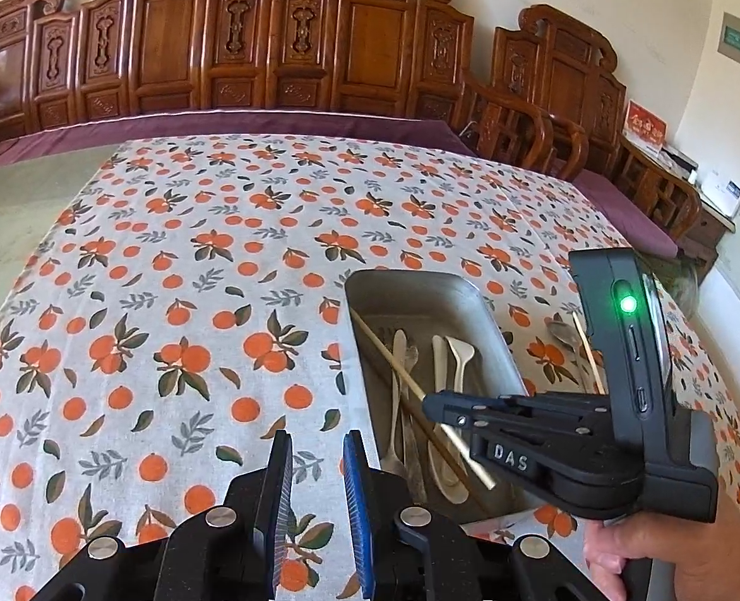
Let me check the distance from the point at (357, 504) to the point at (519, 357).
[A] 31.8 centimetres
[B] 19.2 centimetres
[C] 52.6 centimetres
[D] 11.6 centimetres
[A]
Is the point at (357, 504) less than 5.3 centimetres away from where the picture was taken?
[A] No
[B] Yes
[A]
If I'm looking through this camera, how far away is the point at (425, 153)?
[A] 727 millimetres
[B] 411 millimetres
[A]
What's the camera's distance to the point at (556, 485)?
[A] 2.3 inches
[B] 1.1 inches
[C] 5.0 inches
[C]
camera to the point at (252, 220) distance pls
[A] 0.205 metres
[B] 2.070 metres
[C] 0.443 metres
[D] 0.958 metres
[C]
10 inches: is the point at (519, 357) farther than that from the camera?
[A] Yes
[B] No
[A]
